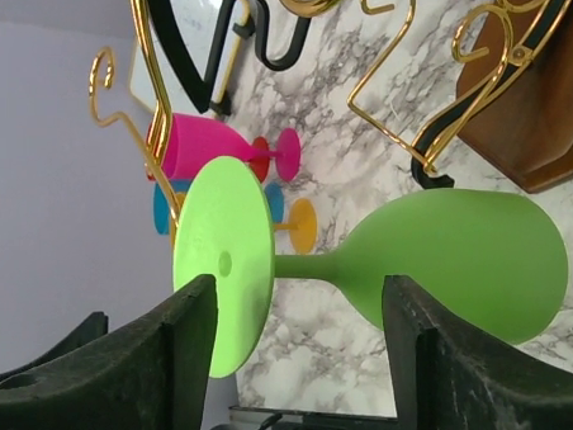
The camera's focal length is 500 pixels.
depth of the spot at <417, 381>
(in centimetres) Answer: 9.6 cm
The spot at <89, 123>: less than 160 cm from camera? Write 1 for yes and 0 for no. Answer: 1
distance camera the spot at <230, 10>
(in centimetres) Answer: 23.9 cm
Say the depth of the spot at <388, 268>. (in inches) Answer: 8.1 in
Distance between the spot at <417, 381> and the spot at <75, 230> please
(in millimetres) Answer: 883 mm
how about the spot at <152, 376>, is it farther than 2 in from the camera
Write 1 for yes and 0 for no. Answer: 1
